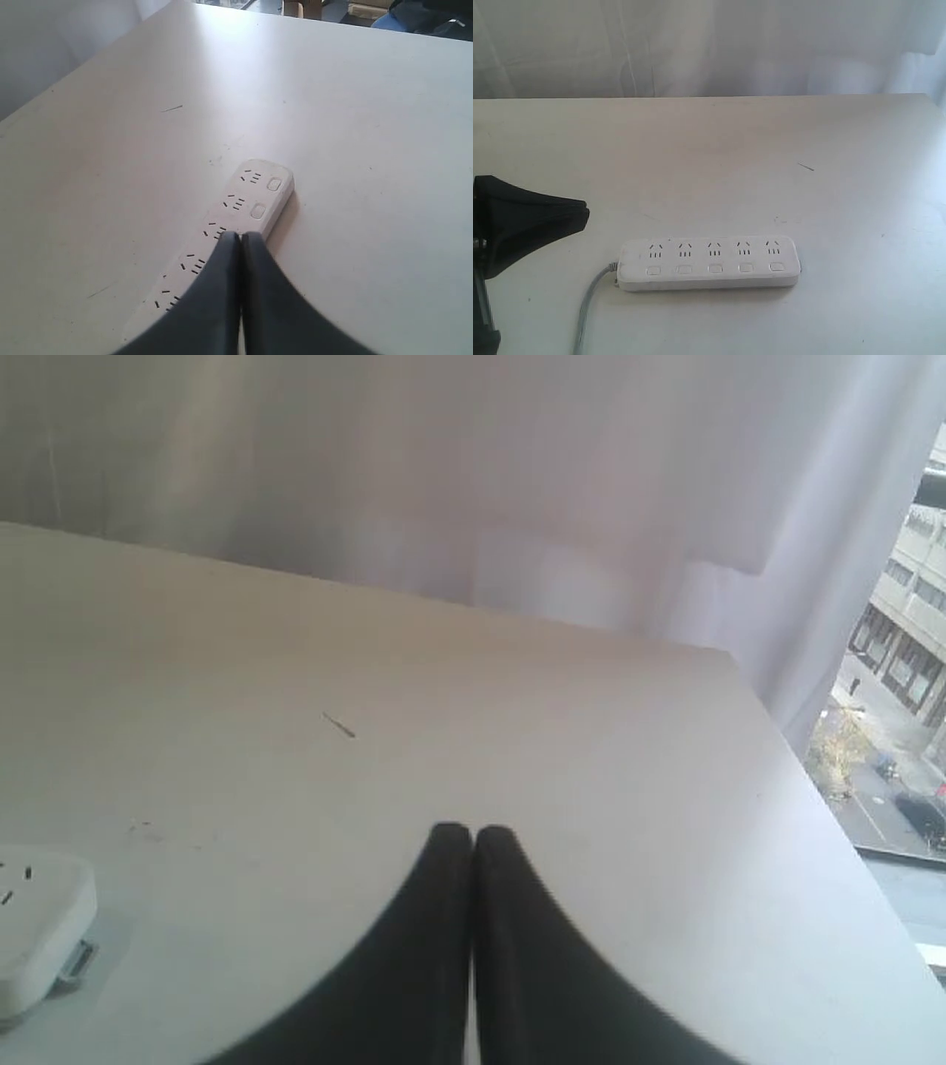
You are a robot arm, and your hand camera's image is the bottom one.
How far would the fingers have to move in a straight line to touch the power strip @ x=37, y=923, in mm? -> 233 millimeters
